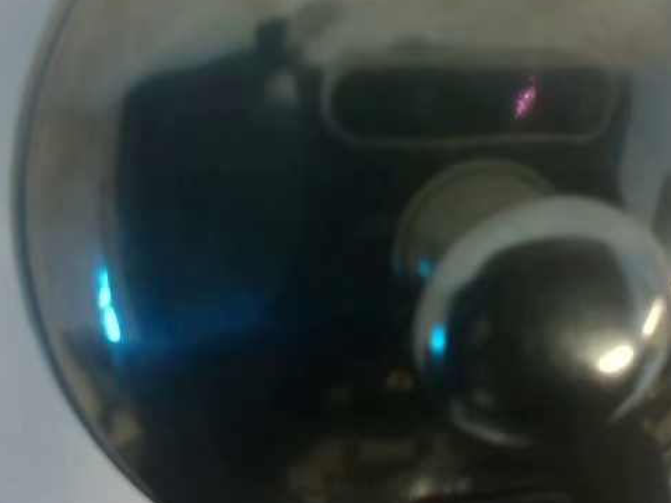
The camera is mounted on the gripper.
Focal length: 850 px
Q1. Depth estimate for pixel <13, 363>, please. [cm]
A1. 17.7 cm

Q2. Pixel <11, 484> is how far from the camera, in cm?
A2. 18.6 cm

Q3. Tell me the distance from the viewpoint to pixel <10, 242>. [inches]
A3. 6.7 in

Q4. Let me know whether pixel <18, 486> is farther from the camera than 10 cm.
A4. yes

